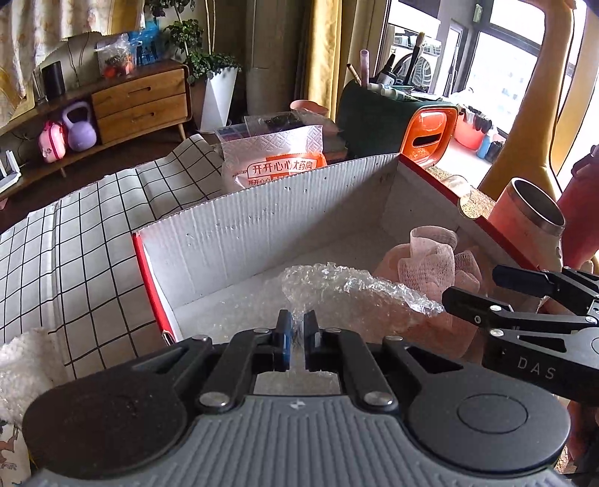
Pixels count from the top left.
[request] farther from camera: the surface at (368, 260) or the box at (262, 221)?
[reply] The surface at (368, 260) is further away.
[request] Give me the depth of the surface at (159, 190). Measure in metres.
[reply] About 0.367 metres from the camera.
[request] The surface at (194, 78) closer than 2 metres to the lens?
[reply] yes
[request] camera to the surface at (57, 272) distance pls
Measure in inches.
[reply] I'd say 10.1 inches.
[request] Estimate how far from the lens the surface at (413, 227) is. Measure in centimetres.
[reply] Looks like 29.9 centimetres.
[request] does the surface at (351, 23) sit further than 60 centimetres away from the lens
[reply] yes
